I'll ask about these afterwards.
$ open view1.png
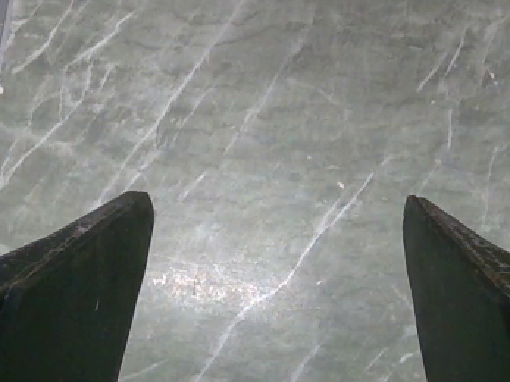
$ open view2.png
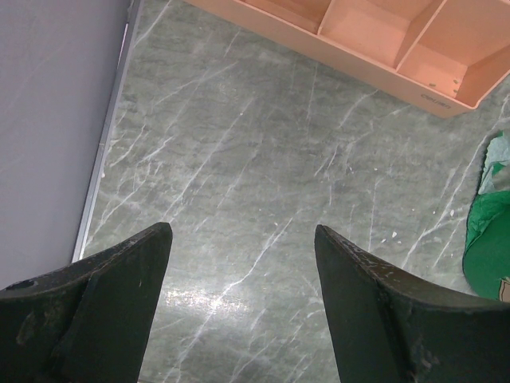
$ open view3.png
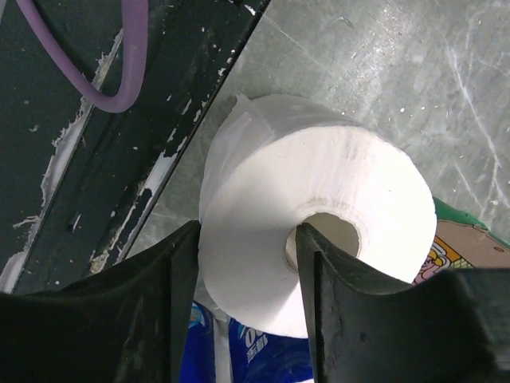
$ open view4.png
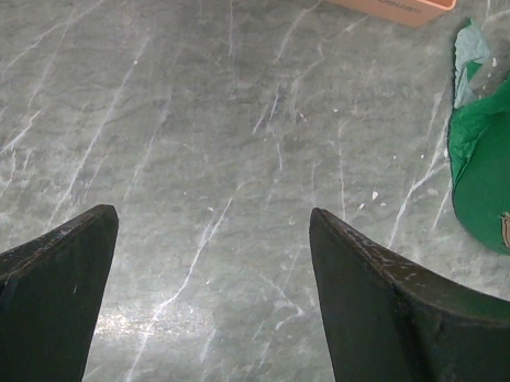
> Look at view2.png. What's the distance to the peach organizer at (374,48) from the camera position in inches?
11.9
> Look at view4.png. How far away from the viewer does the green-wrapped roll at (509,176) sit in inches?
11.7
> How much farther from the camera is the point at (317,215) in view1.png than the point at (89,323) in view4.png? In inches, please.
7.3
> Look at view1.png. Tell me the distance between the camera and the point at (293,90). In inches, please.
11.6
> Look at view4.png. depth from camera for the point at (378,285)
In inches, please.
3.6
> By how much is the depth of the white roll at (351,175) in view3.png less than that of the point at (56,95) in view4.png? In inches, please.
6.5
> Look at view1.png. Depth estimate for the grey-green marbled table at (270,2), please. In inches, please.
11.3
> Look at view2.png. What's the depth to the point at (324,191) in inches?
12.9
